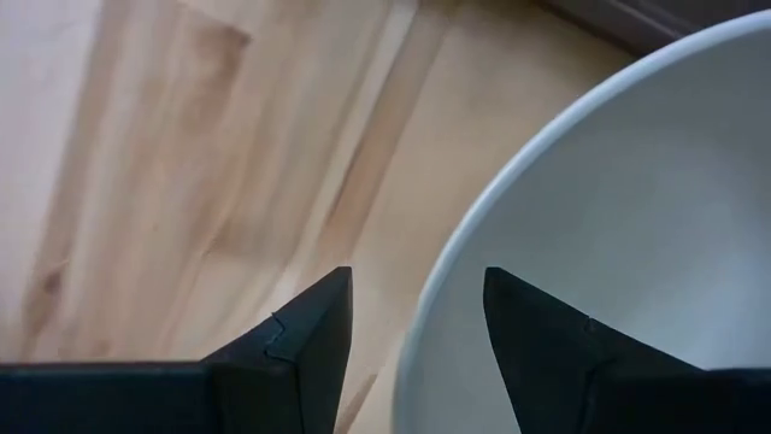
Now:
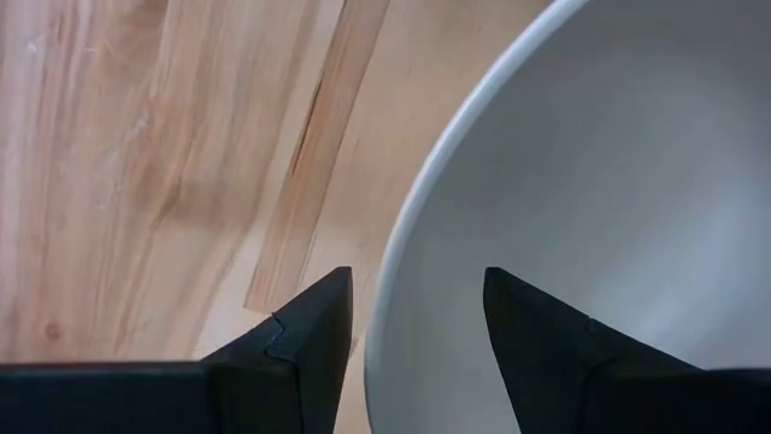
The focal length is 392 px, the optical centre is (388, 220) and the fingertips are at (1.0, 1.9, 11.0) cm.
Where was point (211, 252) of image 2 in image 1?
[250, 285]
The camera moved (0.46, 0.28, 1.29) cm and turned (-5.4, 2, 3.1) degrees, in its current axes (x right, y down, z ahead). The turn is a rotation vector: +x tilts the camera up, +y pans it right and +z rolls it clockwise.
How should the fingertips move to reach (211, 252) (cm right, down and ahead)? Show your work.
In image 1: (250, 285)
Lens distortion: small
Without the rotation = (250, 285) rotated by (5.4, -2, -3.1) degrees = (239, 256)
Disparity in x = 239 - 211 = 28 px
Pixels from centre = 239 - 388 = -149 px
Depth = (focal length * move right - pixels from centre * move ahead) / disparity = (392 * 0.46 - (-149) * 1.29) / 28 = (180.32 - (-192.21)) / 28 = 372.53 / 28 = 13.3 cm
Right of the camera = (x - centre x) * depth / focal length = (211 - 388) * 13.3 / 392 = -6.0 cm
Down from the camera = (y - centre y) * depth / focal length = (252 - 220) * 13.3 / 392 = 1.1 cm
Offset = (right, down, depth) - fingertips = (-6.0, 1.1, 13.3) - (1.0, 1.9, 11.0) = (-7.0, -0.8, 2.3) cm
Between the fingers? no
